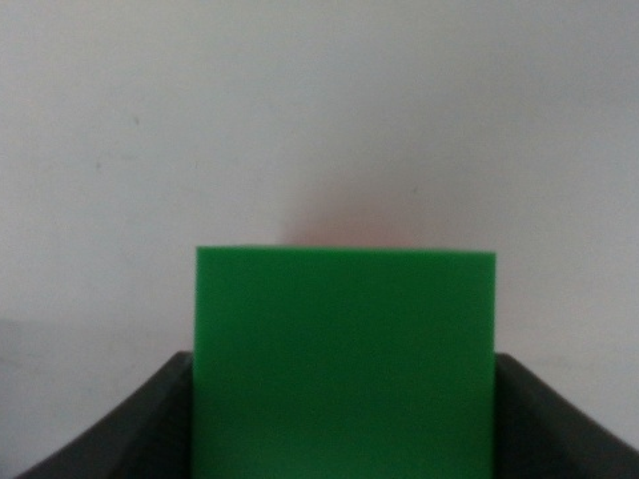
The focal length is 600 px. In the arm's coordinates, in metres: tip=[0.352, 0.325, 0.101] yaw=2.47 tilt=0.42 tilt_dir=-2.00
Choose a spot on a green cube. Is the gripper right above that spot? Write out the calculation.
Green cube: at (345, 359)
Going straight down, the gripper lands at: (340, 398)
Gap right in the image ≈ 0.002 m
Gap up in the image ≈ 0.010 m
Image right, in the arm's axes = (cos(yaw), sin(yaw)) = (cos(2.47), sin(2.47)) = (-0.783, 0.622)
Image up, in the arm's axes = (-sin(yaw), cos(yaw)) = (-0.622, -0.783)
Move = gap right · image right + gap up · image up = 0.002 · (-0.783, 0.622) + 0.010 · (-0.622, -0.783) = (-0.008, -0.007) m
New position = tip + move = (0.352, 0.325) + (-0.008, -0.007) = (0.344, 0.318) m
Length of the move = √((-0.008)² + (-0.007)²) = 0.011 m
Lined up (within 0.02 m)? 0.011 < 0.02, so yes
